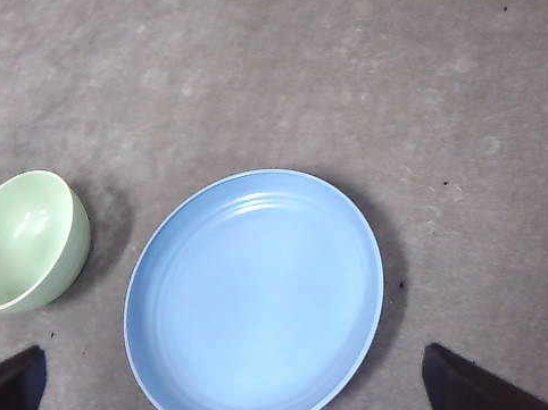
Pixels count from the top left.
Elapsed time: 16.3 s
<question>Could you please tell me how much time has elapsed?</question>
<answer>16.3 s</answer>
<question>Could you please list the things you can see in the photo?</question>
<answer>Plate, bowl or cup, gripper fingers</answer>
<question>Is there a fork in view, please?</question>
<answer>No, there is no fork in view.</answer>
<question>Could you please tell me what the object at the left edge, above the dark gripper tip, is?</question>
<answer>A pale green bowl or cup</answer>
<question>How much more must the gripper move forward for its fingers to be level with the blue plate at (254, 301) (inches)? Reply in plain English.</question>
<answer>In the gripper's forward direction, the gap from the tips to the blue plate at (254, 301) measures 9.1 inches.</answer>
